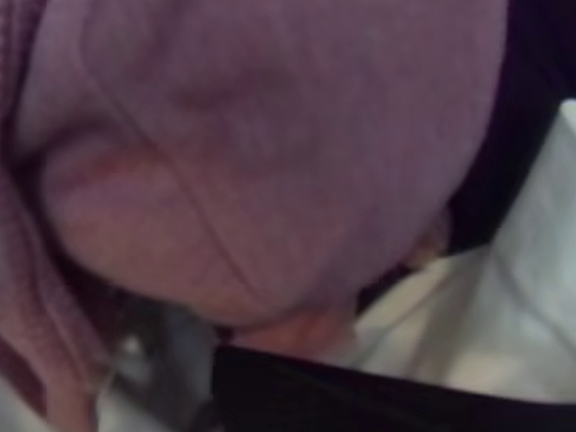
**What's the depth to the point at <538, 311>?**
3.9 inches, roughly.

**What distance separates the point at <9, 405> from the camera?**
The point at <9, 405> sits about 5.2 inches away.

**please estimate depth for the point at <443, 368>**
About 4.6 inches.

**Between the point at <471, 337> and the point at <436, 280>, which is at greater depth?**
Looks like the point at <436, 280>.

**What depth would a depth sensor at the camera report for the point at <263, 429>?**
I'd estimate 3.9 inches.

**From the camera, how far is the point at <500, 320>?**
Roughly 4.2 inches from the viewpoint.

